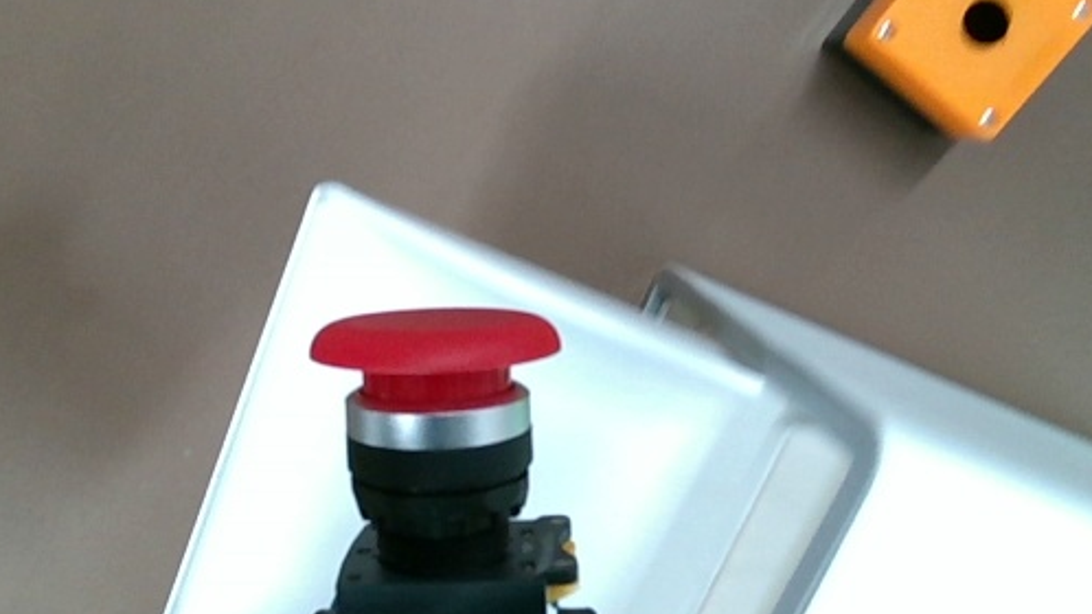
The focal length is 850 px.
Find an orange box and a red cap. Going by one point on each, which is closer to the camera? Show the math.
Orange box: at (974, 20), depth ~ 38.0 cm
Red cap: at (439, 360), depth ~ 12.8 cm
Depths: 12.8 < 38.0
Closer to the camera: red cap
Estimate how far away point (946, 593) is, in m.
0.202
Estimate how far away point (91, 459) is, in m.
0.506
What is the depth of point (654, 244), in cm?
46.6
